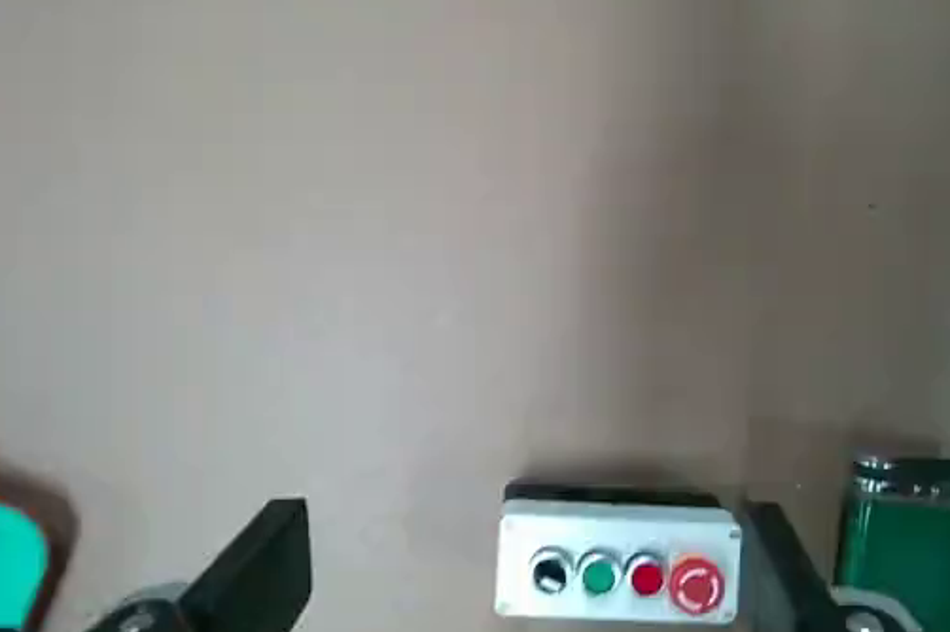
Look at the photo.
how far forward must the claw go to be level with the box at (615,561)
=> 32.8 cm.
Am I to the right of the box at (615,561), meaning I should slide left? (yes/no)
=> No.
